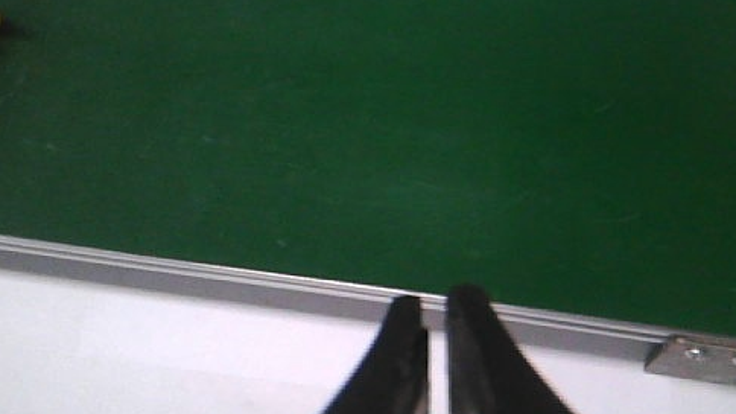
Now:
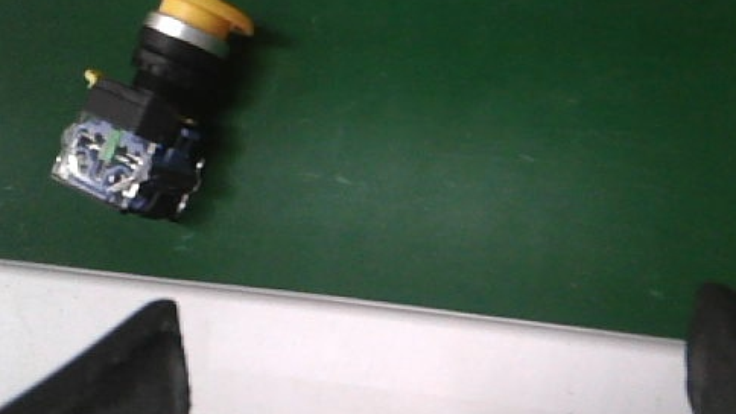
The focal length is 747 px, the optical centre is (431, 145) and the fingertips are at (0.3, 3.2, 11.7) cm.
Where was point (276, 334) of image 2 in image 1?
[148, 325]
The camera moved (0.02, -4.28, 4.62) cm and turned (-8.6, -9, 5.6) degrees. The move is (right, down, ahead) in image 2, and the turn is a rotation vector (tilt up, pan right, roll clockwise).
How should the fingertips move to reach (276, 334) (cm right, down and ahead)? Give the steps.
Same point in image 1: (148, 325)
Lens distortion: small
Without the rotation = (148, 325) rotated by (8.6, 9, -5.6) degrees = (293, 224)
Shift in y = 224 − 334 = -110 px
Pixels from centre = 224 − 145 = 79 px
Depth = (focal length × move down − pixels from centre × move ahead) / shift = (747 × (-4.28) − 79 × 4.62) / (-110) = (-3197.16 − 364.98) / (-110) = -3562.14 / (-110) = 32.4 cm
Right of the camera = (x − centre x) × depth / focal length = (276 − 431) × 32.4 / 747 = -6.7 cm
Down from the camera = (y − centre y) × depth / focal length = (334 − 145) × 32.4 / 747 = 8.2 cm
Offset = (right, down, depth) − fingertips = (-6.7, 8.2, 32.4) − (0.3, 3.2, 11.7) = (-7.0, 5.0, 20.7) cm
Between the fingers? no
